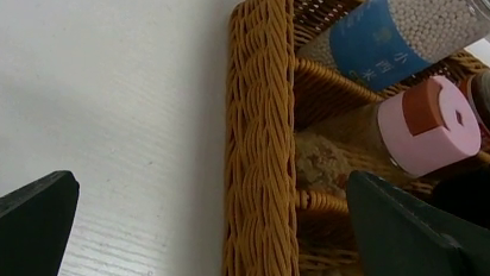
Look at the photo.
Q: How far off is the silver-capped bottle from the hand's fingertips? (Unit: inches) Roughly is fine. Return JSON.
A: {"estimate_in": 7}
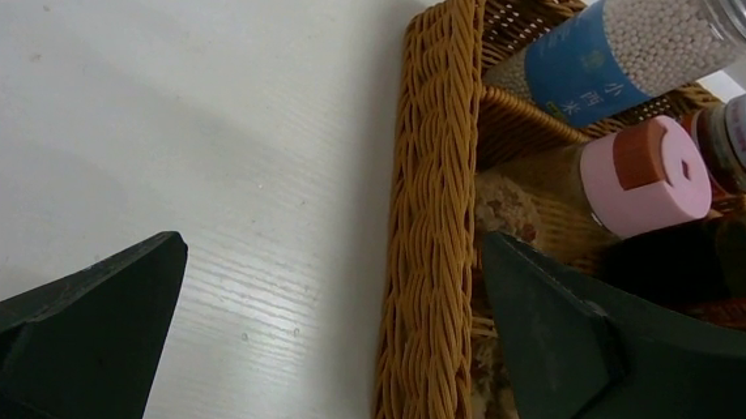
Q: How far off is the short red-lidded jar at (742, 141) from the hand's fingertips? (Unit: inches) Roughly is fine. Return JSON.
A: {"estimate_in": 11}
